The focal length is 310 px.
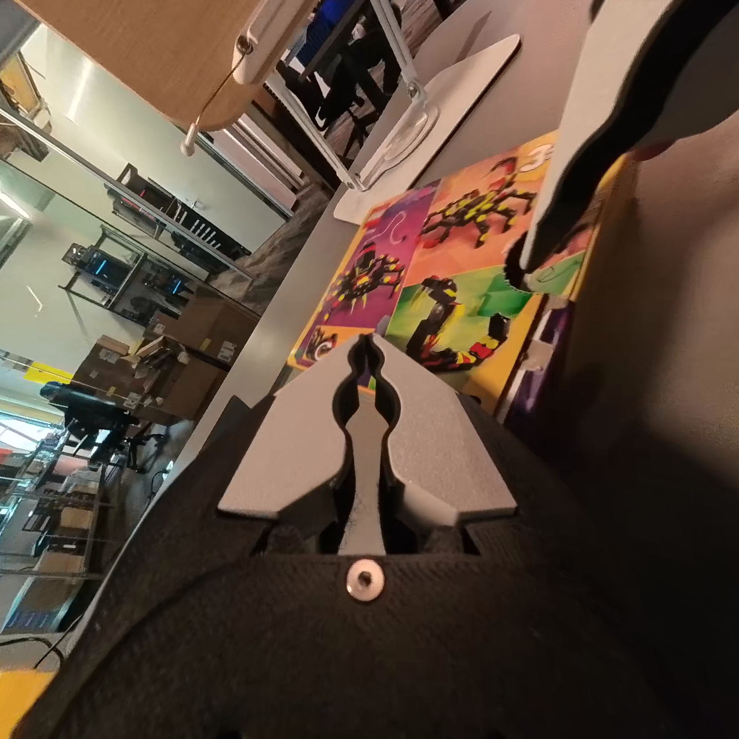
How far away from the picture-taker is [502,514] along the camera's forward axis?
6.4 centimetres

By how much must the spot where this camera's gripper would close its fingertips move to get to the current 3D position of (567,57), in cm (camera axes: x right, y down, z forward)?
(14.9, -22.0, 8.2)

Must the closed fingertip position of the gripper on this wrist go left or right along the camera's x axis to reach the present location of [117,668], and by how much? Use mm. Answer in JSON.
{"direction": "left", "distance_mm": 34}

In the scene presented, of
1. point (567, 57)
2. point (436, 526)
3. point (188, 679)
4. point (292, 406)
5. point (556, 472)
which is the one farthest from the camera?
point (567, 57)

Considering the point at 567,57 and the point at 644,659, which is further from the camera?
the point at 567,57

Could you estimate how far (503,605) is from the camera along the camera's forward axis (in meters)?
0.047

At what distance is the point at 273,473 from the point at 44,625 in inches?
154.89

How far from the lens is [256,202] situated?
381.1 cm

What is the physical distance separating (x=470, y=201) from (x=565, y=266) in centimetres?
7.4

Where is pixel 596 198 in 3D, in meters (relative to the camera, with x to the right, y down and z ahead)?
(0.083, -0.063, 0.114)

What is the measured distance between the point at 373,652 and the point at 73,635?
58.3 cm

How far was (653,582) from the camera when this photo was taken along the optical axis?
9.0 centimetres

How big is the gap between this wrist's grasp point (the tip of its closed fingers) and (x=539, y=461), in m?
0.095

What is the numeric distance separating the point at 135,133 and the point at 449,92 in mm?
4497

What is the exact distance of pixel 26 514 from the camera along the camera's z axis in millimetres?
3486

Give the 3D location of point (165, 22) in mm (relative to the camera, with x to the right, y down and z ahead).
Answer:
(-158, -268, 240)

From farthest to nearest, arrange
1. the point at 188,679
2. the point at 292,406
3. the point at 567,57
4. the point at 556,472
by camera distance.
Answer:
the point at 567,57 > the point at 556,472 > the point at 292,406 > the point at 188,679

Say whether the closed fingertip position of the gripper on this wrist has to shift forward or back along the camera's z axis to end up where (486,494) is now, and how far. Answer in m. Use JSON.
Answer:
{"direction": "back", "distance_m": 0.084}

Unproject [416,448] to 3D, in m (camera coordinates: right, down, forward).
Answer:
(0.012, 0.020, 0.079)

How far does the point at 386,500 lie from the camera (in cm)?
16.3

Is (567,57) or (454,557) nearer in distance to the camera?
(454,557)

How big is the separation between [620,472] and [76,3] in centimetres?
44.0

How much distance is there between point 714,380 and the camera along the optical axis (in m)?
0.100

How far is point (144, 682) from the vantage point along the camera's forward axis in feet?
0.132

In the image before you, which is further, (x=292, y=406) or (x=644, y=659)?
(x=292, y=406)

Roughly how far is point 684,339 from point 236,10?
381mm

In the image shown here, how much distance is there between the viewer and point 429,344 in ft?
0.439
